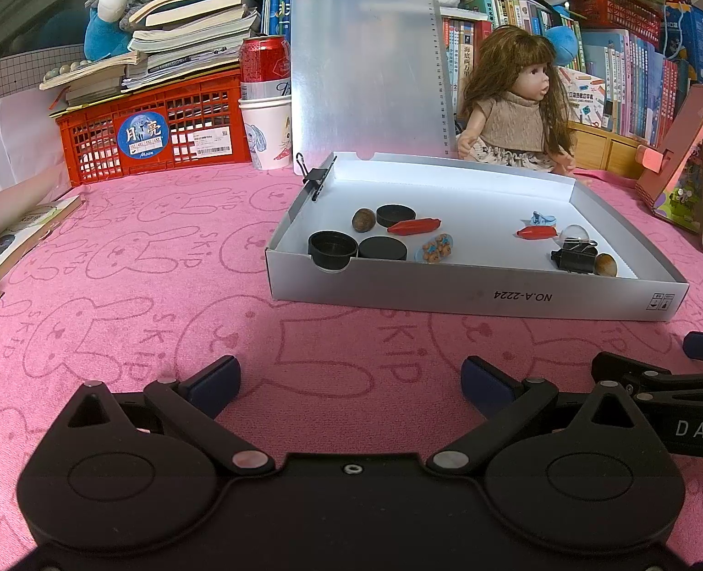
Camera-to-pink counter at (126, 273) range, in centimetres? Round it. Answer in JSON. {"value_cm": 23}
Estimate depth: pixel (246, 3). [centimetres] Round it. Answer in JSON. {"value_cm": 34}
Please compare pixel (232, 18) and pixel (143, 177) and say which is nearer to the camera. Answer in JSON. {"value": "pixel (232, 18)"}
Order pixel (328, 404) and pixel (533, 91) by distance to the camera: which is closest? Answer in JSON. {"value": "pixel (328, 404)"}
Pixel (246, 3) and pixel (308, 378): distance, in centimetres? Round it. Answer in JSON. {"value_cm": 49}
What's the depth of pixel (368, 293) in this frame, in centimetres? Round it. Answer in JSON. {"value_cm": 19}
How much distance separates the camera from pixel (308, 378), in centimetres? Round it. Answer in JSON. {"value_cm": 16}
